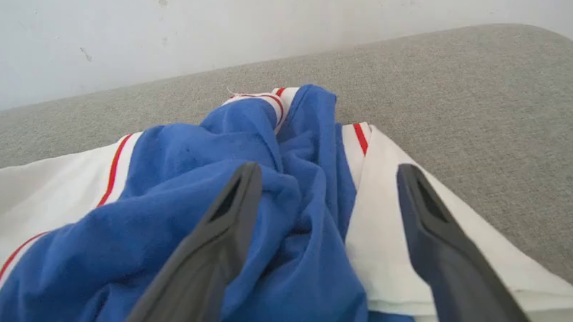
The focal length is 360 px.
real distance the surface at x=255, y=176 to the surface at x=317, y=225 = 5.9cm
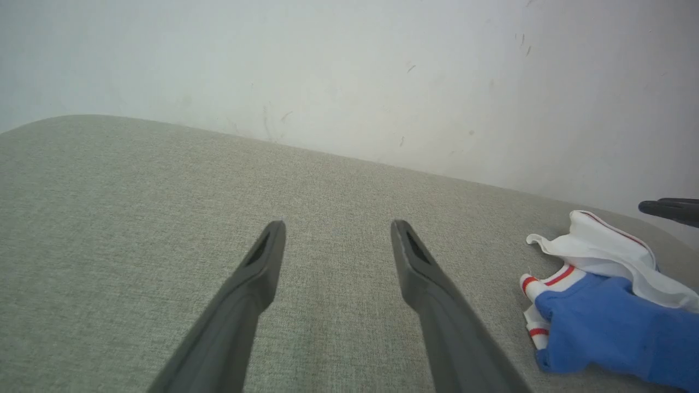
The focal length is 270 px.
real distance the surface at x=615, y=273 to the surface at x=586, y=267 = 1.9cm
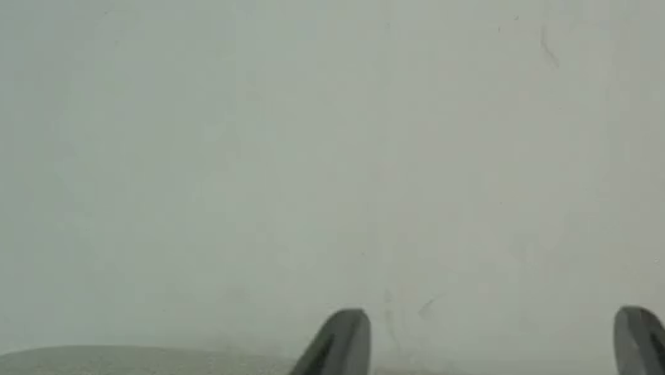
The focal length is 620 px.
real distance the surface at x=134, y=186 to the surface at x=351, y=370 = 53.5cm
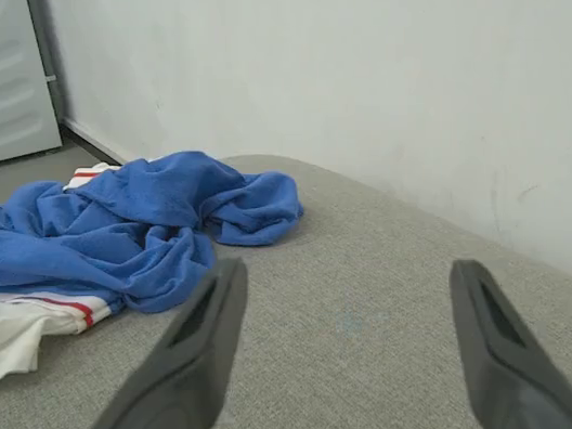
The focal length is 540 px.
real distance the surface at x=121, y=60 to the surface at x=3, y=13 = 42.7cm
